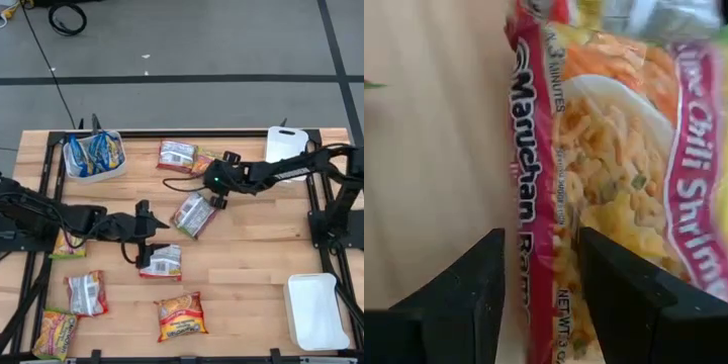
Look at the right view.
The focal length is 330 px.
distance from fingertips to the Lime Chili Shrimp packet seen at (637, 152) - 4.5 cm.
